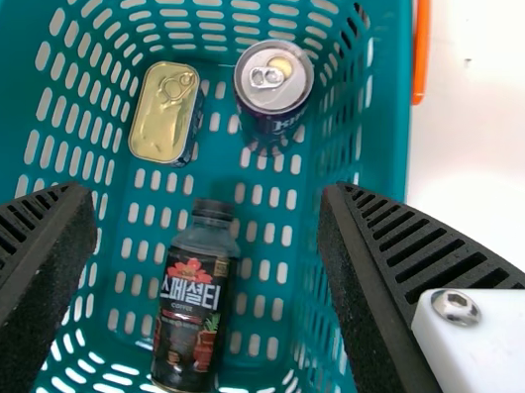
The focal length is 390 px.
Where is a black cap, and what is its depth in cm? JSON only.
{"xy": [213, 210], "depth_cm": 35.1}
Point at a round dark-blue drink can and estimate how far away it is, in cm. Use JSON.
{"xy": [272, 89], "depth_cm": 26.7}
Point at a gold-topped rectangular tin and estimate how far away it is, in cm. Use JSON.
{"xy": [158, 113], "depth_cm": 38.0}
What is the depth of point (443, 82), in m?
0.27
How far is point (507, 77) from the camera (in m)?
0.27
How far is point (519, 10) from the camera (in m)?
0.28
